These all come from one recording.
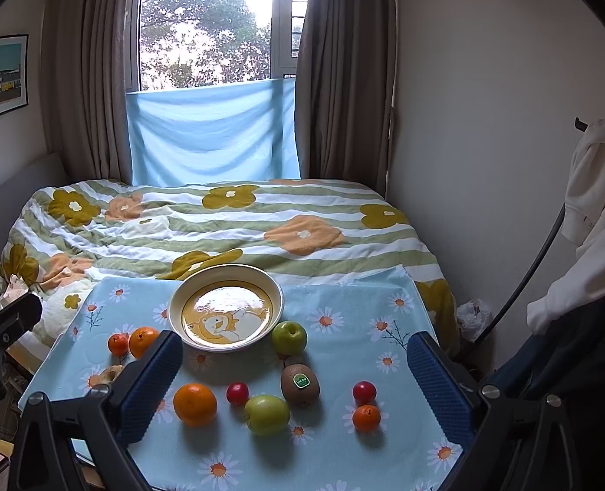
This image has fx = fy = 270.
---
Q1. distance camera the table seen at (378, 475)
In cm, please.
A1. 22.1

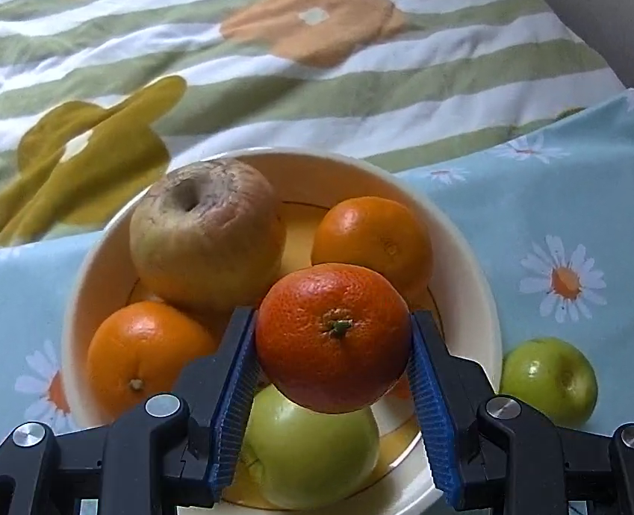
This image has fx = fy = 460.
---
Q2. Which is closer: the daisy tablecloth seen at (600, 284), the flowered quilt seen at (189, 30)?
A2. daisy tablecloth

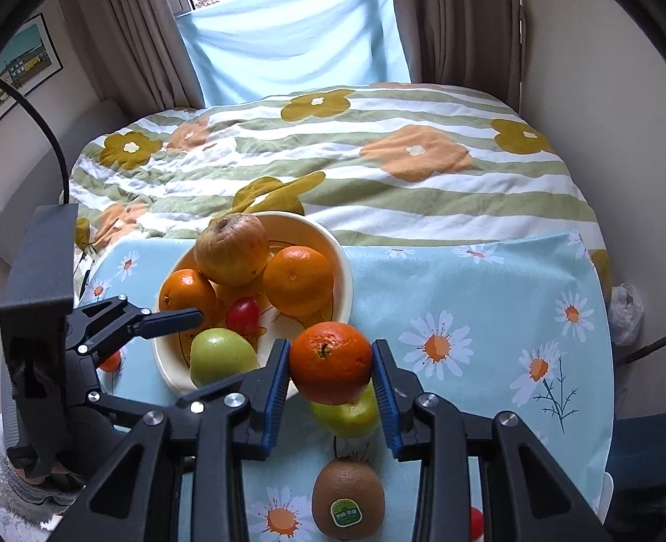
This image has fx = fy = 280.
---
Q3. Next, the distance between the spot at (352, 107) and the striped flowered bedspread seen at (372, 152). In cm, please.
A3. 29.0

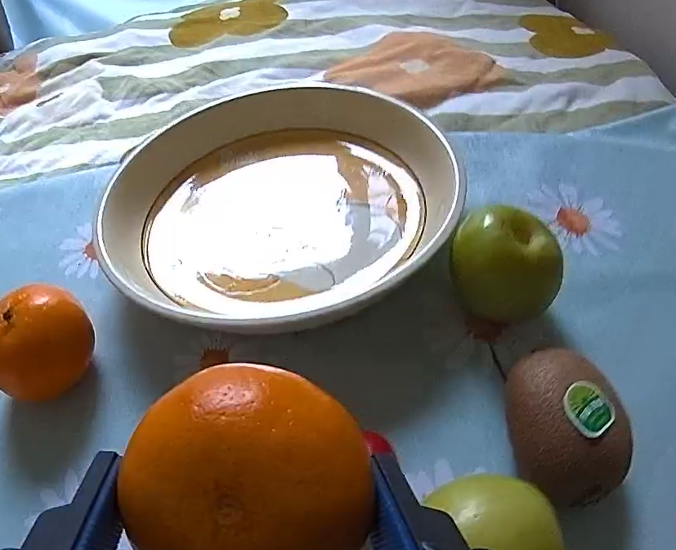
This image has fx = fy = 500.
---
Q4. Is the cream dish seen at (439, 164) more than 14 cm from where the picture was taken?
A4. yes

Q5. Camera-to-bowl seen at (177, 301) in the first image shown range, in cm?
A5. 42.5

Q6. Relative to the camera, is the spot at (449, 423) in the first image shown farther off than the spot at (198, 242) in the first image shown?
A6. no

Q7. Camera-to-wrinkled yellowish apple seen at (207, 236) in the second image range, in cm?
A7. 17.6

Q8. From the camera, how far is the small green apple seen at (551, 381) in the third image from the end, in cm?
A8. 17.1

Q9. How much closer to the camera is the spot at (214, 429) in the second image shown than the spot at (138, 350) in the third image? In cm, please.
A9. 17.4

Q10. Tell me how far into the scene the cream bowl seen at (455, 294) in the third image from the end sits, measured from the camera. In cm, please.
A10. 21.8

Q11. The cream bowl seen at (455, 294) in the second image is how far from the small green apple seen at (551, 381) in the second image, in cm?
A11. 6.6

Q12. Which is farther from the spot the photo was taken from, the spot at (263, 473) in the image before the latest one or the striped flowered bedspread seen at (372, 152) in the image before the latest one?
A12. striped flowered bedspread seen at (372, 152) in the image before the latest one

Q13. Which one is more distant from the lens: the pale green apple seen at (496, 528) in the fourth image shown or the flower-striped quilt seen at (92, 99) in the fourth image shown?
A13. flower-striped quilt

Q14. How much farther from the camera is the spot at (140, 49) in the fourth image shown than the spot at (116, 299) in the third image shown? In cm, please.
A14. 76.6

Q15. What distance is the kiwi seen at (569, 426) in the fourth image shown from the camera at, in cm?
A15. 15.5

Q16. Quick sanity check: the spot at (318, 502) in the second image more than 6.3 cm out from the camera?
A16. yes

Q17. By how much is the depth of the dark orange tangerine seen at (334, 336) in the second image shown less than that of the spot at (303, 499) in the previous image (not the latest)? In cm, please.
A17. 5.7

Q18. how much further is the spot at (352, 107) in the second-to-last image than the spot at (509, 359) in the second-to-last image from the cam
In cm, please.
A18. 62.1

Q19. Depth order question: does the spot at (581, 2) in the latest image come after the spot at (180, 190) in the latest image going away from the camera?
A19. yes

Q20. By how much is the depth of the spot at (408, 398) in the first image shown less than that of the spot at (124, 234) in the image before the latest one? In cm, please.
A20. 37.9

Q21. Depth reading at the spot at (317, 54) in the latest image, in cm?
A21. 83.7

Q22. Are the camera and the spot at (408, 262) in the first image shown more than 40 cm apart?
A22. yes

